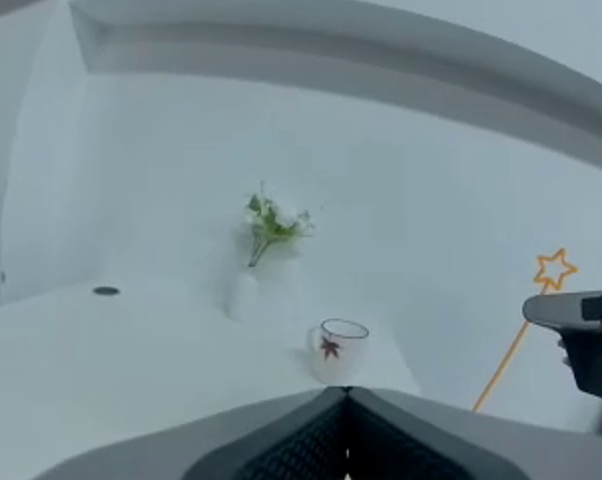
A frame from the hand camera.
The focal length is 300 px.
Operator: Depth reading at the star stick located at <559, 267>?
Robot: 63.8 cm.
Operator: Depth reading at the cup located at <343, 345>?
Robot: 43.5 cm.
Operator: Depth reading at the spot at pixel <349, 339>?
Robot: 43.4 cm.
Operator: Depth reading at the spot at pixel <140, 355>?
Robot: 44.5 cm.
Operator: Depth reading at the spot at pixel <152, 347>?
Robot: 47.6 cm.
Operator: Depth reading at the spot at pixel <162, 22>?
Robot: 68.4 cm.
